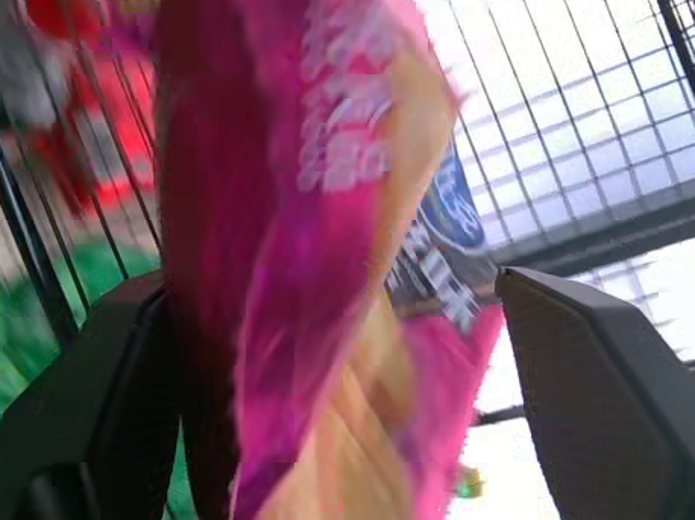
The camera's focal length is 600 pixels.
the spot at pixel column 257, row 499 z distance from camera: 7.4 cm
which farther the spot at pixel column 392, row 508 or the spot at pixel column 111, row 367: The spot at pixel column 392, row 508
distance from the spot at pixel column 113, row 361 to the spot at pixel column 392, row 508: 6.7 cm
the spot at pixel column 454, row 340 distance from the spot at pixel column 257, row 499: 8.3 cm
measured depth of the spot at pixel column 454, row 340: 14.8 cm
